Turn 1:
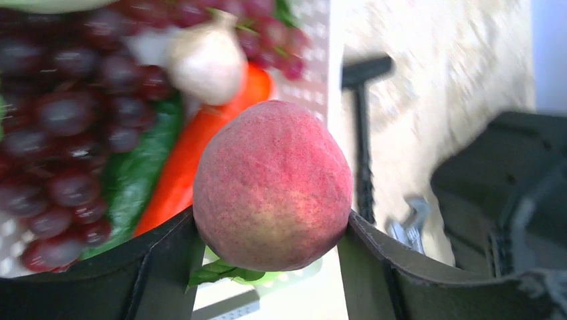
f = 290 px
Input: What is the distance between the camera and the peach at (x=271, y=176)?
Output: 10.0 cm, roughly.
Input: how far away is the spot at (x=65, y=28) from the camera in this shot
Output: It's 13.7 cm away.
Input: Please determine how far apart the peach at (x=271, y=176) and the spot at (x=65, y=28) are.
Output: Roughly 12.8 cm.
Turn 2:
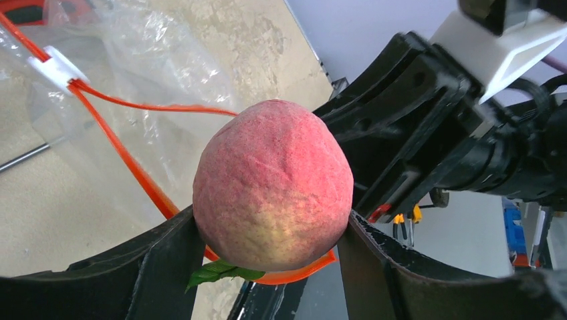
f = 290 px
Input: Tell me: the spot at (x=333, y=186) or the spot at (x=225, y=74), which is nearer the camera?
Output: the spot at (x=333, y=186)
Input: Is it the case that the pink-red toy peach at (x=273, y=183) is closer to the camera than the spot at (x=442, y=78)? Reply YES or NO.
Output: YES
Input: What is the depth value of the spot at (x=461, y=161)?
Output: About 16.0 cm.
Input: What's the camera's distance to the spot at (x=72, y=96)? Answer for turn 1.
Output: Roughly 13.3 cm.
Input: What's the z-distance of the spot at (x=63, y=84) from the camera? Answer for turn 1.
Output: 14.2 cm or so.
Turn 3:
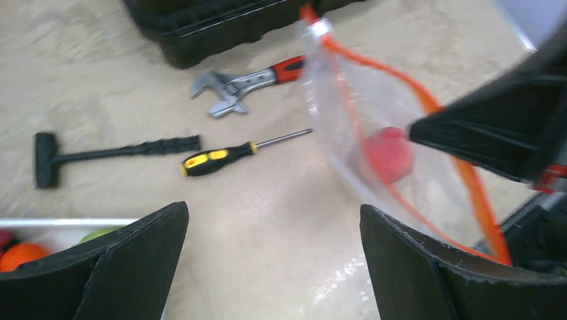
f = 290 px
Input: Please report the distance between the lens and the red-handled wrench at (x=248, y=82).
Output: 43.4 cm or so.
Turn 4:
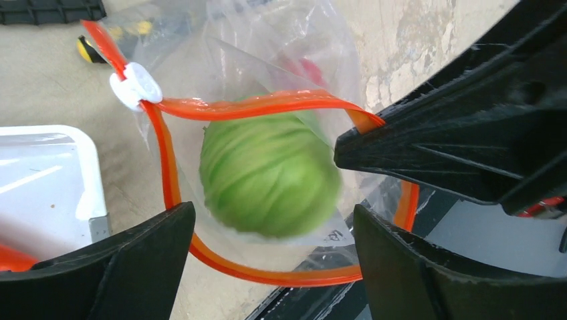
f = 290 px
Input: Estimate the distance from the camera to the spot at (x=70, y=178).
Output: It's roughly 25.8 cm from the lens.
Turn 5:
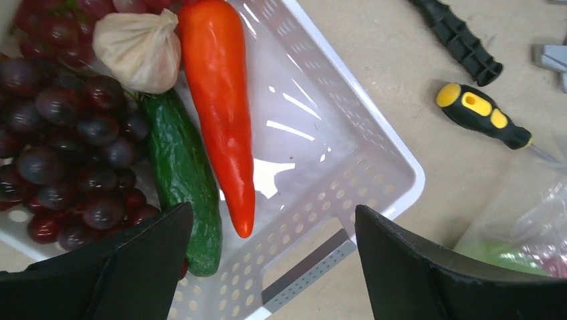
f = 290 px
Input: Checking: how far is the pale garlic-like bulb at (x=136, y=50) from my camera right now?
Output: Roughly 15.8 cm from the viewpoint.
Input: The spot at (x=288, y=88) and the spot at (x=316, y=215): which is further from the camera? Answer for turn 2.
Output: The spot at (x=288, y=88) is further away.
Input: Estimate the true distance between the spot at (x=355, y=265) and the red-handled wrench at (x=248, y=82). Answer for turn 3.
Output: The distance is about 31.0 cm.
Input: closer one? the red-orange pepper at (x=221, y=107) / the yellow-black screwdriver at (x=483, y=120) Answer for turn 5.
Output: I'd say the red-orange pepper.
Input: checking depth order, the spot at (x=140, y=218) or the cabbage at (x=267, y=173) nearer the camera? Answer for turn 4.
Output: That would be the cabbage at (x=267, y=173).
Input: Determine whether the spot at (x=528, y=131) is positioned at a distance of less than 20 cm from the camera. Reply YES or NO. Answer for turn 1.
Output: NO
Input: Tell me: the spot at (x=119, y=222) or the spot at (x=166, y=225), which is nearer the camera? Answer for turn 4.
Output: It's the spot at (x=166, y=225).
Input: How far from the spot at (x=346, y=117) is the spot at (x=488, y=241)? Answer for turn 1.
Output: approx 22.8 cm
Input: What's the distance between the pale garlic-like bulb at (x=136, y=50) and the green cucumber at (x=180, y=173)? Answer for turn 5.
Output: 8.8 cm
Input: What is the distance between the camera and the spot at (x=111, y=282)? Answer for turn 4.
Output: Its depth is about 7.7 cm.
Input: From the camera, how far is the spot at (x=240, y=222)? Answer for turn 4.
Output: That's 16.1 cm.
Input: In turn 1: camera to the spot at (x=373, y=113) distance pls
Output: That's 32.5 cm.
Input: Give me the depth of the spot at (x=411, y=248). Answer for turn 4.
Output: The camera is 8.7 cm from the spot at (x=411, y=248).
